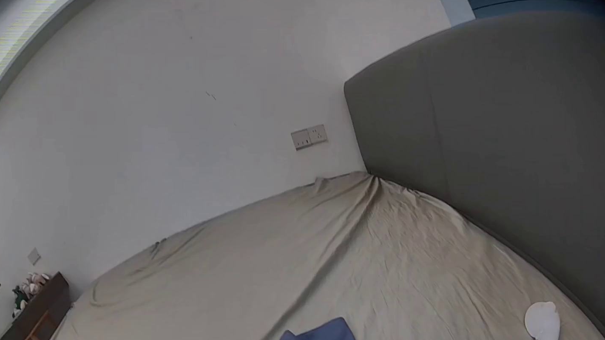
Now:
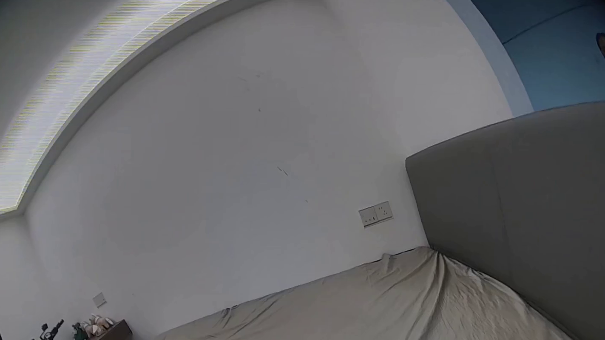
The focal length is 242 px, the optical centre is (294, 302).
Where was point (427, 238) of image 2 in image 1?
[365, 162]
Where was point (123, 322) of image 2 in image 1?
[59, 274]
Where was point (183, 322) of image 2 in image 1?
[115, 264]
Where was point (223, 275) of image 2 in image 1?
[151, 208]
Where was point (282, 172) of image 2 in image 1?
[210, 96]
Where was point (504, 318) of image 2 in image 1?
[437, 229]
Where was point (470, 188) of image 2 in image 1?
[403, 101]
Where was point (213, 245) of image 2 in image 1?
[139, 178]
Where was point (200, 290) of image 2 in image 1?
[129, 226]
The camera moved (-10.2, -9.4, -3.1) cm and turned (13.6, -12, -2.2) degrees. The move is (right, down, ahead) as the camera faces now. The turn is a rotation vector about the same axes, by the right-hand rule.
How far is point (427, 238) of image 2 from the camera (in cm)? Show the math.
In image 1: (365, 162)
Lens distortion: too large to triangulate
Depth ≈ 117.0 cm
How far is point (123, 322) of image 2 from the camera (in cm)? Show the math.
In image 1: (59, 274)
Lens distortion: too large to triangulate
Depth ≈ 167.9 cm
